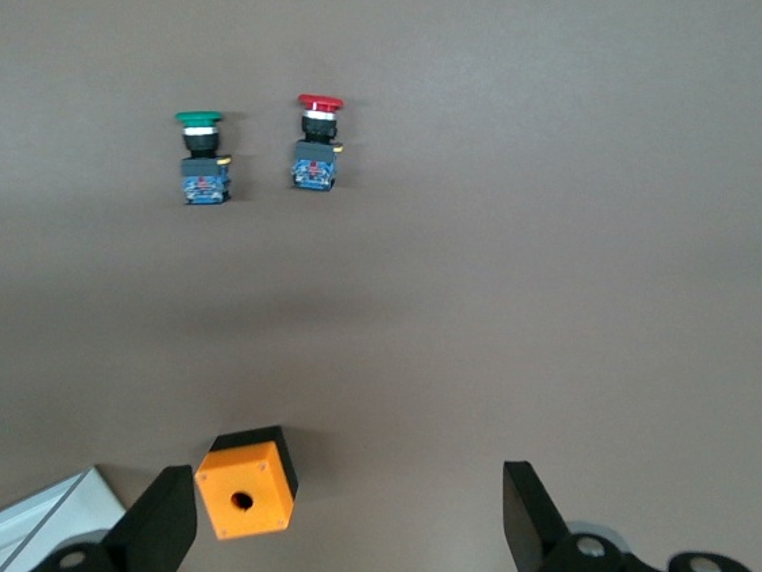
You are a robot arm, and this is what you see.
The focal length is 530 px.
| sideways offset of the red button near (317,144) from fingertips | left by 4.2 cm |
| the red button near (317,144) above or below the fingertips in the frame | above |
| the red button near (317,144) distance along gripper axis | 29.9 cm |
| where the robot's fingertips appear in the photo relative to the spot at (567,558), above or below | above |
